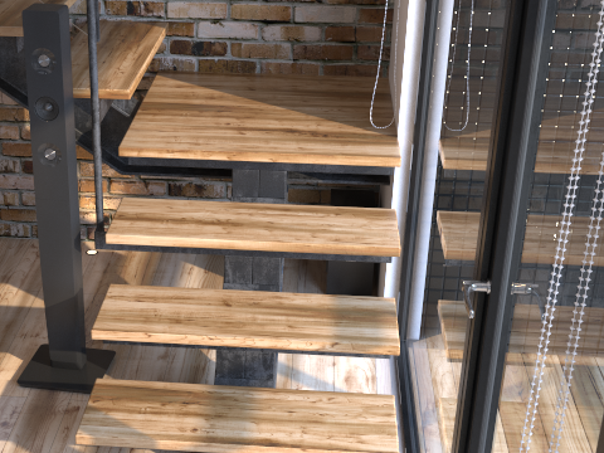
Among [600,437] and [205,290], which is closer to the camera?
[600,437]

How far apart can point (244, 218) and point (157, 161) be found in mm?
361

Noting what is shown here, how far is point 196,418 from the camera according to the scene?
3.10 metres

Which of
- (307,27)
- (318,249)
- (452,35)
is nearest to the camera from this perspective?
(452,35)

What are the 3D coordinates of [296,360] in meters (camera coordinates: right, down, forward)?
(-0.02, 0.46, 3.79)

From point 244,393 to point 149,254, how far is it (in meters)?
1.42

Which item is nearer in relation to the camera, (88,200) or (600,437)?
(600,437)

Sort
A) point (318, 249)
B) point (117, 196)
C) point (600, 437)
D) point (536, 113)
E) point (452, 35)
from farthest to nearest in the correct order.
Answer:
point (117, 196)
point (318, 249)
point (452, 35)
point (536, 113)
point (600, 437)

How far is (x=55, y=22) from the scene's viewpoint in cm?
314

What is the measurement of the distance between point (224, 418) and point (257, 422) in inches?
3.7

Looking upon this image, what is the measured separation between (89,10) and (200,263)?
148 centimetres

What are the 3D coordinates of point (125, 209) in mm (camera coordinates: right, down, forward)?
(-560, -54, 3514)

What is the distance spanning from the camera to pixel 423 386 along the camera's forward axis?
3098mm

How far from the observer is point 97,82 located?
330 centimetres

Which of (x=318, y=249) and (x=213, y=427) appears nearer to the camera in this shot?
(x=213, y=427)

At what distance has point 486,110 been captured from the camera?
224 centimetres

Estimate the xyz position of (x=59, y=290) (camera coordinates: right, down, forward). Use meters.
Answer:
(-0.77, 0.20, 3.48)

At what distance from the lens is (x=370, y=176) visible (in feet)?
13.0

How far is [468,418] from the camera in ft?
7.21

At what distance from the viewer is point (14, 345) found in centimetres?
379

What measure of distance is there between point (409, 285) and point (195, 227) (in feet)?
2.50

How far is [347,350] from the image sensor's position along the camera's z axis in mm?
3162

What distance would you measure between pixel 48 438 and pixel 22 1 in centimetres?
144
